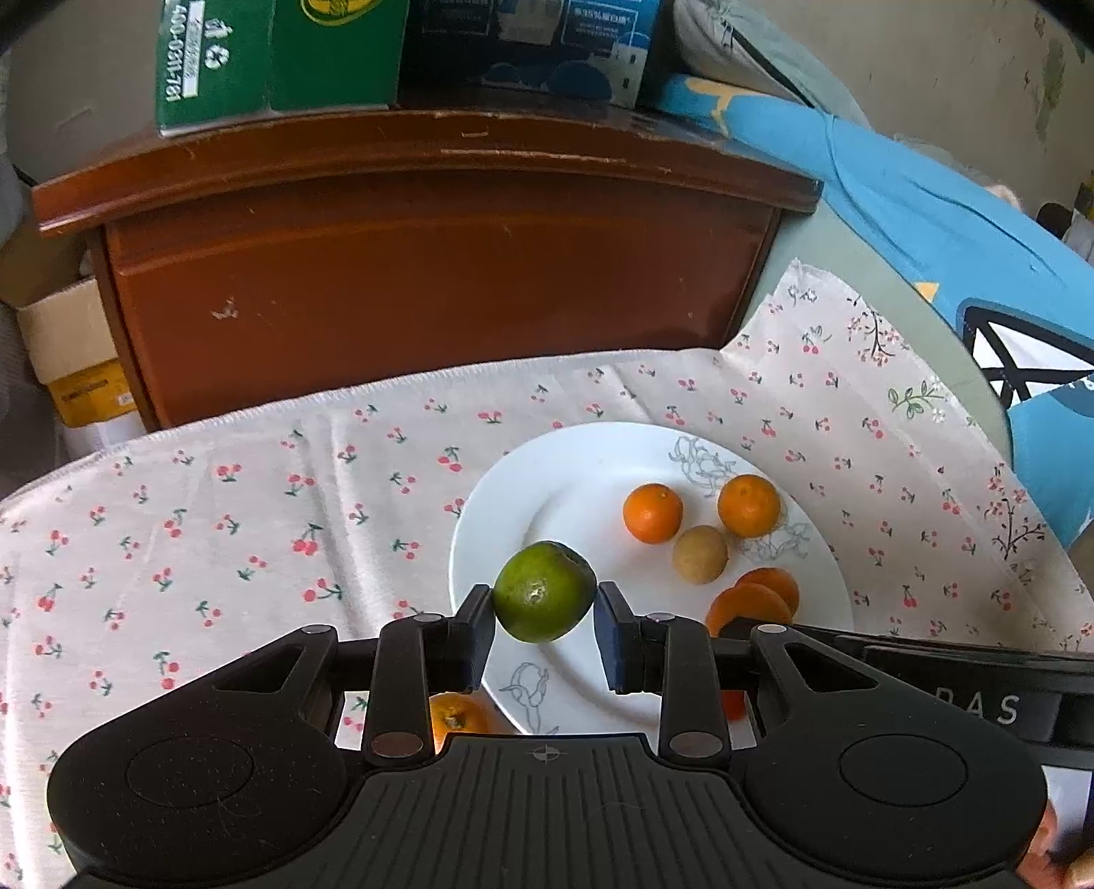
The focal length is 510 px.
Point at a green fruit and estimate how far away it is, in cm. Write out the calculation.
Location: (545, 587)
Endpoints: (505, 629), (579, 555)
Apparent size = sqrt((579 - 505)**2 + (629 - 555)**2) = 105 px
True size ~ 3.0 cm
Distance from the camera = focal length * true size / apparent size = 510 * 3.0 / 105 = 14.6 cm
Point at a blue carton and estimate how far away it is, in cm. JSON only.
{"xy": [560, 47], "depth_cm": 34.9}
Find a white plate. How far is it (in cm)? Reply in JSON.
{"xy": [564, 485], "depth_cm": 26.3}
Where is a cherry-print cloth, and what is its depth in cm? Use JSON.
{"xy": [176, 550], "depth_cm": 19.9}
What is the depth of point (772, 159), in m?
0.306
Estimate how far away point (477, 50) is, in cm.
35.1
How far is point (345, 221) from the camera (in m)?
0.217
